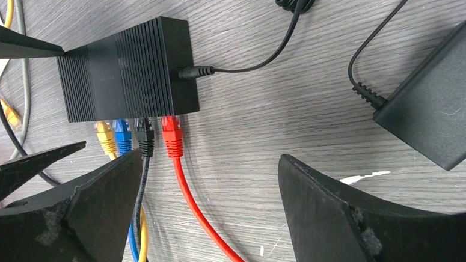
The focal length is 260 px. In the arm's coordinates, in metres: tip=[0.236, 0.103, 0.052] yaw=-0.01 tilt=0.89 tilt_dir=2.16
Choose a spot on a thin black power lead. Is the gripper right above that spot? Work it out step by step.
Thin black power lead: at (373, 97)
Going straight down, the gripper lands at: (241, 143)
Offset right in the image: about 0.077 m
Offset up in the image: about 0.036 m
Image right, in the arm's axes = (cos(yaw), sin(yaw)) = (cos(-0.01), sin(-0.01)) = (1.000, -0.010)
Image up, in the arm's axes = (-sin(yaw), cos(yaw)) = (0.010, 1.000)
Move = offset right * image right + offset up * image up = 0.077 * (1.000, -0.010) + 0.036 * (0.010, 1.000) = (0.077, 0.035) m
Target = tip + move = (0.236, 0.103) + (0.077, 0.035) = (0.313, 0.138) m
Distance to move = sqrt(0.077^2 + 0.035^2) = 0.085 m
Lined up (within 0.02 m)? 0.085 >= 0.02, so no
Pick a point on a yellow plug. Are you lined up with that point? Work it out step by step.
Yellow plug: at (105, 134)
Going straight down, the gripper lands at: (241, 143)
Offset right in the image: about -0.130 m
Offset up in the image: about -0.006 m (measured in the arm's xy plane; from this camera angle, the point appears above the landing spot)
Image right, in the arm's axes = (cos(yaw), sin(yaw)) = (cos(-0.01), sin(-0.01)) = (1.000, -0.010)
Image up, in the arm's axes = (-sin(yaw), cos(yaw)) = (0.010, 1.000)
Move = offset right * image right + offset up * image up = -0.130 * (1.000, -0.010) + (-0.006) * (0.010, 1.000) = (-0.130, -0.005) m
Target = tip + move = (0.236, 0.103) + (-0.130, -0.005) = (0.106, 0.098) m
Distance to move = sqrt((-0.130)^2 + (-0.005)^2) = 0.130 m
Lined up (within 0.02 m)? 0.130 >= 0.02, so no
